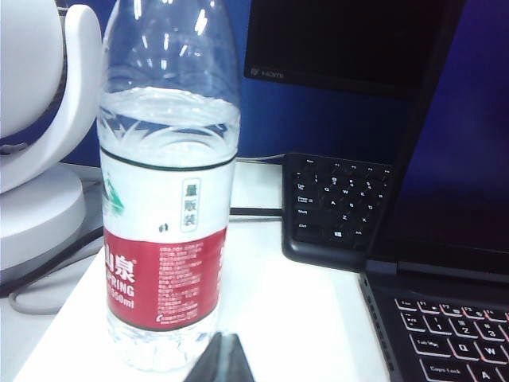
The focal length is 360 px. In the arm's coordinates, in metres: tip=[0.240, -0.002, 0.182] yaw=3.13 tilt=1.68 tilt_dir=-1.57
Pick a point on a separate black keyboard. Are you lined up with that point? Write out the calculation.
Separate black keyboard: at (337, 207)
Spot straight below the gripper: below the image
Offset right in the image ~ 0.088 m
Offset up in the image ~ 0.244 m
Image right, in the arm's axes = (cos(yaw), sin(yaw)) = (cos(3.13), sin(3.13)) = (-1.000, 0.012)
Image up, in the arm's axes = (-sin(yaw), cos(yaw)) = (-0.012, -1.000)
Move = offset right * image right + offset up * image up = 0.088 * (-1.000, 0.012) + 0.244 * (-0.012, -1.000) = (-0.091, -0.243) m
Target = tip + move = (0.240, -0.002) + (-0.091, -0.243) = (0.149, -0.245) m
Distance to move = sqrt((-0.091)**2 + (-0.243)**2) = 0.259 m
Lined up (within 0.02 m)? 0.259 >= 0.02, so no
